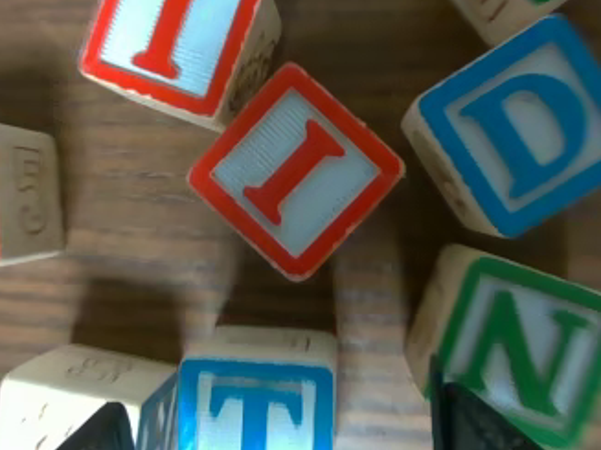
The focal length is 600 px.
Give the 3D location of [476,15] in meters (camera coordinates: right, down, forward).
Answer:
(0.038, -0.045, 0.130)

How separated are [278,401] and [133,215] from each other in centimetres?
6.1

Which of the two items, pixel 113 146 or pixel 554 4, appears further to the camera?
pixel 113 146

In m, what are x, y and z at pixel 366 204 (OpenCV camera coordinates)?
(0.012, -0.004, 0.110)

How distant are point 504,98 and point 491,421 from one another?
0.187 ft

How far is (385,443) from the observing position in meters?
0.142

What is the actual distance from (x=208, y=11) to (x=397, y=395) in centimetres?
9.4

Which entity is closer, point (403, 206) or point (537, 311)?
point (537, 311)

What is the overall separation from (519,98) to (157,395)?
9.2 cm

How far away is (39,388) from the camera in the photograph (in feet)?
0.379

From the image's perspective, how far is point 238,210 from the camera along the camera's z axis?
11.2 cm

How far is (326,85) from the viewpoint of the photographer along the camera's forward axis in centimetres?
14.0

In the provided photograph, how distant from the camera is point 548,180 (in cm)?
10.8

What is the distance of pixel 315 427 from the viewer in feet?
0.366

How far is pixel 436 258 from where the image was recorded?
0.140 metres

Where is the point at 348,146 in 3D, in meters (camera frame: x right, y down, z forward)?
(0.009, -0.014, 0.111)

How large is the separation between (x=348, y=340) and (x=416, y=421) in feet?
0.081

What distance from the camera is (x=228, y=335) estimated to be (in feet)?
0.432

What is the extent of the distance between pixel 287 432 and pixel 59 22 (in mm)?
111

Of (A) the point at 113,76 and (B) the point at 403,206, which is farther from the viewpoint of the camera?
(B) the point at 403,206

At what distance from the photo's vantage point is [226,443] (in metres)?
0.113
